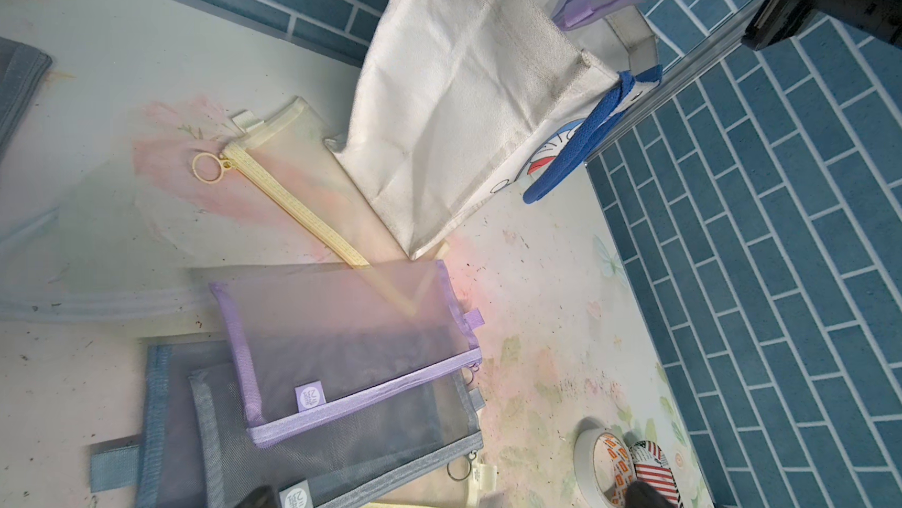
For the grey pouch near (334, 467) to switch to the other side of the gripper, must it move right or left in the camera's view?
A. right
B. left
A
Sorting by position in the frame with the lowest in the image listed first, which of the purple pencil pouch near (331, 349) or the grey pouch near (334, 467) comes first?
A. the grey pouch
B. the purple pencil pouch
A
